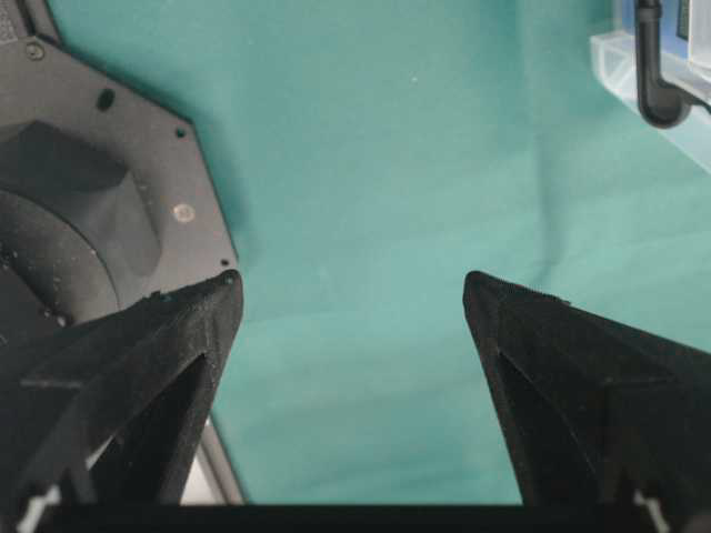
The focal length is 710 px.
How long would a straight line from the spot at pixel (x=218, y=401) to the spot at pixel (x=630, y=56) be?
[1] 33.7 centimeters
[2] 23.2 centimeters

1

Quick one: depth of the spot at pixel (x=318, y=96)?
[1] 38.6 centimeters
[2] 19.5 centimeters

1

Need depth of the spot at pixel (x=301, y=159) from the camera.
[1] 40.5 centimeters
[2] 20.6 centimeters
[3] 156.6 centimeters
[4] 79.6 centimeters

1

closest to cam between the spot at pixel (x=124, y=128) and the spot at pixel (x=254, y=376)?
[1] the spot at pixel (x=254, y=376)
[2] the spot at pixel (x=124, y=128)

2

